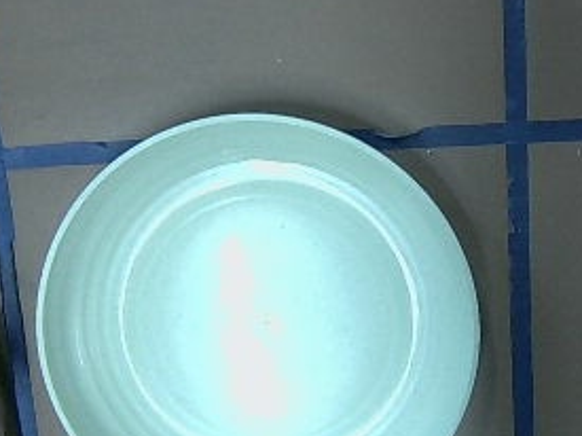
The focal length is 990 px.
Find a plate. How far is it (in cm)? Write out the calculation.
Position in the image: (261, 314)
Edges: (54, 243), (465, 407)
Size in pixels = √((465 - 54)² + (407 - 243)²) = 443 px
Real size ≈ 19.5 cm
Distance from the camera = focal length × real size / size in pixels = 990 × 19.5 / 443 = 43.6 cm
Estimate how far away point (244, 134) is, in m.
0.428
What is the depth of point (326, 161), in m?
0.434
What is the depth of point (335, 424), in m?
0.465
